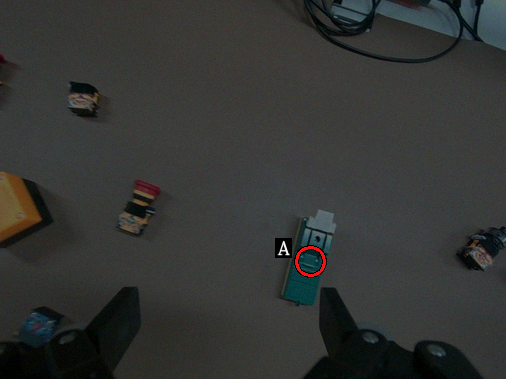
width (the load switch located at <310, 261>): 0.048 m
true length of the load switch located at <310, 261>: 0.138 m
